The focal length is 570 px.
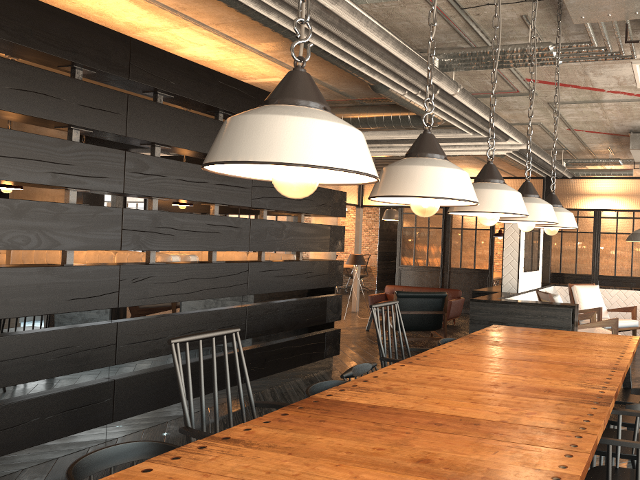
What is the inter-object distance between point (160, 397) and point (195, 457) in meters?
3.10

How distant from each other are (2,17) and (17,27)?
8 centimetres

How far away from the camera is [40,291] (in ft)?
13.2

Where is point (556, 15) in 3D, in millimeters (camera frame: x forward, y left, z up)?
(3809, -1632, 1618)

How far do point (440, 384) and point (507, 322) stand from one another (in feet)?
12.1

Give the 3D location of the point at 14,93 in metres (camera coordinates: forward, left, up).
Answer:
(3.88, 1.63, 0.82)

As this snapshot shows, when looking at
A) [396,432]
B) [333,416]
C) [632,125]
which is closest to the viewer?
[396,432]

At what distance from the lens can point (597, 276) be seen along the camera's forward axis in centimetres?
1008

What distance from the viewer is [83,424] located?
14.1ft

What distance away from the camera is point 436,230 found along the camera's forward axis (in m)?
12.1

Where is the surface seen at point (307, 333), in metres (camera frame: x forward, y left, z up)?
(6.28, 0.10, -0.98)

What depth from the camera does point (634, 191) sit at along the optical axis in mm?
8814

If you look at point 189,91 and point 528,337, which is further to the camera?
point 189,91

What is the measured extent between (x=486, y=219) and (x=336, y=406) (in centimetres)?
96

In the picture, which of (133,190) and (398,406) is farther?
(133,190)

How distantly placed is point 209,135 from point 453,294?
6.11 meters

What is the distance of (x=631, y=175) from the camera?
31.1 feet

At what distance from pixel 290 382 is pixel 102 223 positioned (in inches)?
99.3

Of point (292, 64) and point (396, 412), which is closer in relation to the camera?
point (396, 412)

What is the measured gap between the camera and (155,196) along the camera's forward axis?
4647 mm

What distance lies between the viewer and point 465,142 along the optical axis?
6.90m

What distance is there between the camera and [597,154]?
9.04m

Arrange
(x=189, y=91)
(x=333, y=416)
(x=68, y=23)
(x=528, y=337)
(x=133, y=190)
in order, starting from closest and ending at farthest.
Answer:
1. (x=333, y=416)
2. (x=528, y=337)
3. (x=68, y=23)
4. (x=133, y=190)
5. (x=189, y=91)
